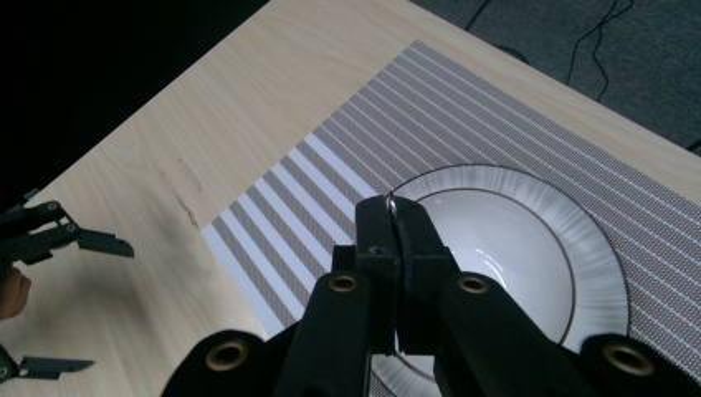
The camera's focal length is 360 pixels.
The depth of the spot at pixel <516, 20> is 122.6 cm.
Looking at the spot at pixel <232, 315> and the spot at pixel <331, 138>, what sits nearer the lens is the spot at pixel <232, 315>.
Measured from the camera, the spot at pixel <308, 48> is 42.4 cm away.
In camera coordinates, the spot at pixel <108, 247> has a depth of 29.6 cm.
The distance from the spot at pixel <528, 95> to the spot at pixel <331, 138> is 18.8 cm.
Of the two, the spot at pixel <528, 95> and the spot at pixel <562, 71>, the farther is the spot at pixel <562, 71>.
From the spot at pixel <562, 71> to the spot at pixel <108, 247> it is 126.3 cm.
